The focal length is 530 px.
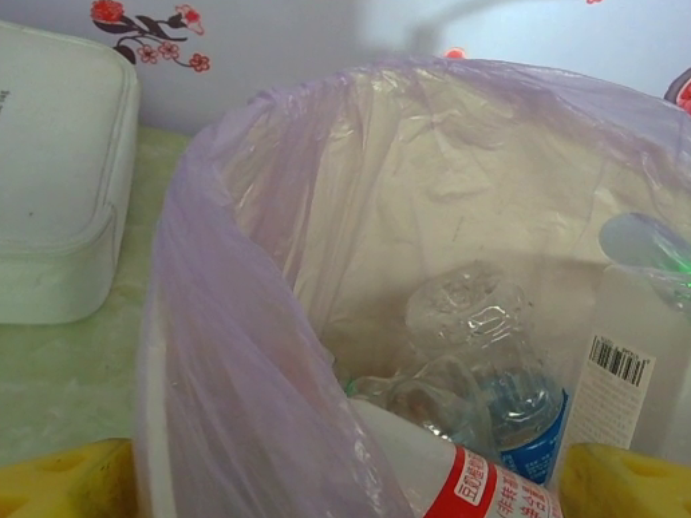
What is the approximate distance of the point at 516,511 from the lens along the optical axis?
15.8 centimetres

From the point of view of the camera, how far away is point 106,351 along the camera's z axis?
0.392 meters

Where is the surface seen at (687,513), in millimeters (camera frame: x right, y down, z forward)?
(43, 32, 65)

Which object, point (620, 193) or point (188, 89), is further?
point (188, 89)

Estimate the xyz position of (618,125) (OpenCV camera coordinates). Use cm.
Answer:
(11.0, -5.4, 21.2)

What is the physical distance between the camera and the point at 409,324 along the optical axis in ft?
0.883

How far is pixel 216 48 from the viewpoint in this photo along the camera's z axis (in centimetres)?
54.0

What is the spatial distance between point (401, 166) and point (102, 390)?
0.282 meters

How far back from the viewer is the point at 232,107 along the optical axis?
58.9 centimetres

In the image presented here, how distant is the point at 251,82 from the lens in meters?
0.570

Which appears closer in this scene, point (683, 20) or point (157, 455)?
point (157, 455)

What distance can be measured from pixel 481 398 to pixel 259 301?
19.7cm

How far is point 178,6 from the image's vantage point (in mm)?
505

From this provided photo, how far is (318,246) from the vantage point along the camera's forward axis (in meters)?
0.222

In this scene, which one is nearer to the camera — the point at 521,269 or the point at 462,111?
the point at 462,111

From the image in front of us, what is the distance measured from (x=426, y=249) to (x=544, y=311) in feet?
0.231

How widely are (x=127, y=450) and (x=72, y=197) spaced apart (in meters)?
0.321

